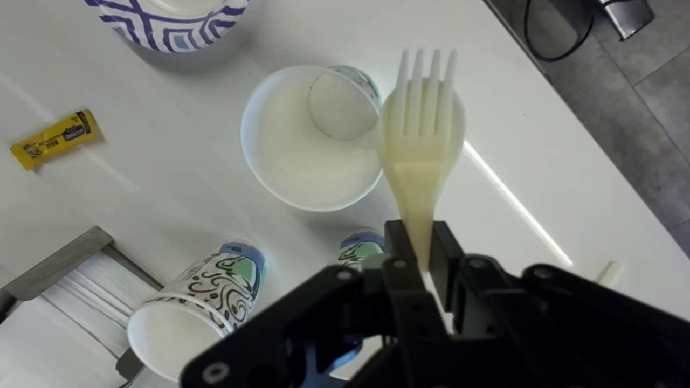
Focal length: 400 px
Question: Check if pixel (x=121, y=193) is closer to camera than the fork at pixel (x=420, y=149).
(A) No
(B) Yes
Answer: (A)

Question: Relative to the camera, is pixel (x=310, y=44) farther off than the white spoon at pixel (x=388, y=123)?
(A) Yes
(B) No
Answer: (A)

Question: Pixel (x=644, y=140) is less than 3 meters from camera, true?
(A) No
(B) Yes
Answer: (B)

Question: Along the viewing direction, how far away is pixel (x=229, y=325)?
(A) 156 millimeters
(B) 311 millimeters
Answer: (B)

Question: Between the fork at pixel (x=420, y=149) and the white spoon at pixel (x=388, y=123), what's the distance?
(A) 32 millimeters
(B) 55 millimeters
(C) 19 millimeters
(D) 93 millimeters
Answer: (C)

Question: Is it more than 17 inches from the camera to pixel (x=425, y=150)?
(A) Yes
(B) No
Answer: (B)

